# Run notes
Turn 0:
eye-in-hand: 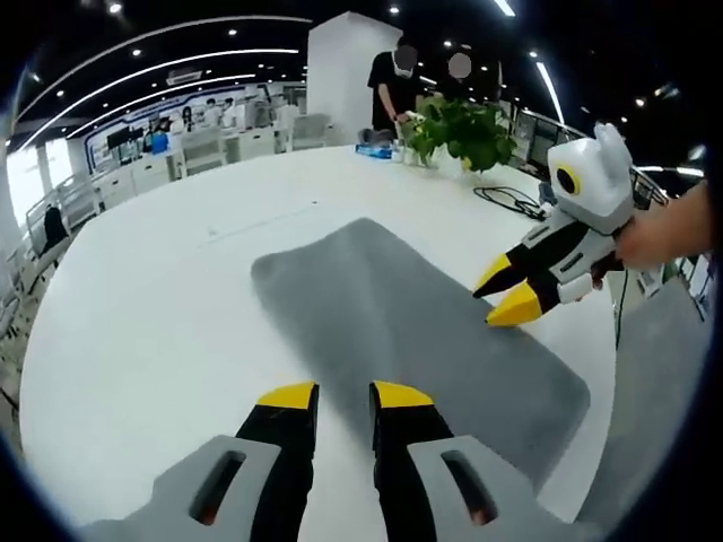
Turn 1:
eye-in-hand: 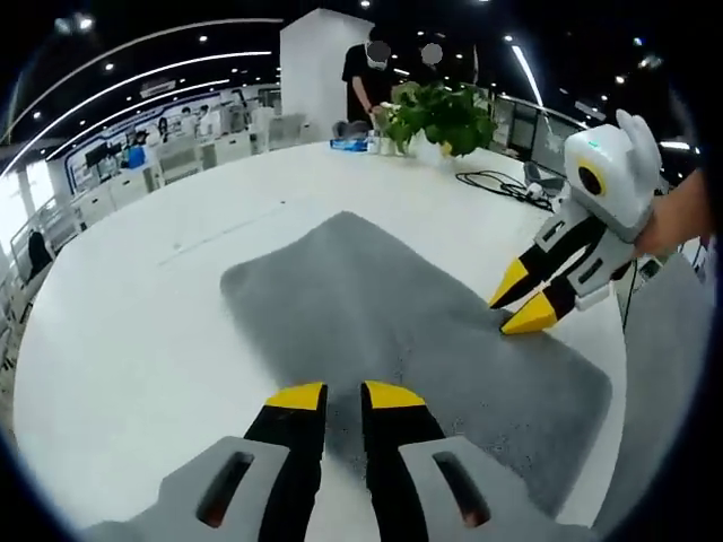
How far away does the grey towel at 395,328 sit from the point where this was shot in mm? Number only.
185
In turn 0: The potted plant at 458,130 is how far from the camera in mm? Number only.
566
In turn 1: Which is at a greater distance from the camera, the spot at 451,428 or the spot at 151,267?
spot at 151,267
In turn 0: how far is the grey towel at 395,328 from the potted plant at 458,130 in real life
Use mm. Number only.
651
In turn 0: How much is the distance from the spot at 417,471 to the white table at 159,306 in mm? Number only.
298
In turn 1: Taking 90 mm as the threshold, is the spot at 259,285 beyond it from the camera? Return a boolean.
true
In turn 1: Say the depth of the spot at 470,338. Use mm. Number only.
175
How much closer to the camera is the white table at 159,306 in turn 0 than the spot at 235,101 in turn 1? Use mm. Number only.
3933
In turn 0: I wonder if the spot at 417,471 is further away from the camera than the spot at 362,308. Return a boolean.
false
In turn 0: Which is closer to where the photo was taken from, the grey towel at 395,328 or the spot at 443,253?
grey towel at 395,328
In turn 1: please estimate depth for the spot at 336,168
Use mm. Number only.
591
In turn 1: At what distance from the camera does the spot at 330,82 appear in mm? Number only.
2322
